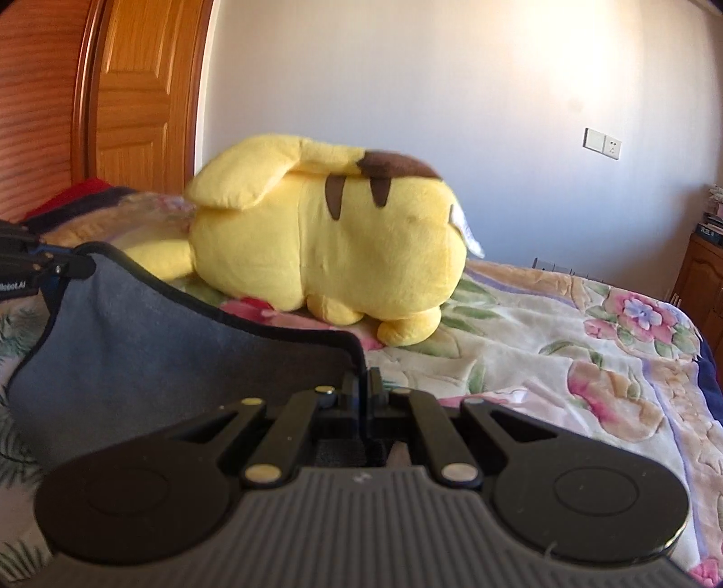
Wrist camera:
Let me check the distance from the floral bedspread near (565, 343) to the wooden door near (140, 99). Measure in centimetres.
170.5 centimetres.
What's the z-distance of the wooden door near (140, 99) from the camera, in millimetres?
1038 millimetres.
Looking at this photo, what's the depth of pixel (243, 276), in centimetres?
38.8 centimetres.
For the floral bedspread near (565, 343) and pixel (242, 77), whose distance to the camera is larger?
Pixel (242, 77).
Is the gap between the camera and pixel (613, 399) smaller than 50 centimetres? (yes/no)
Yes.
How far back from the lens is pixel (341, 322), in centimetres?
40.6 centimetres.
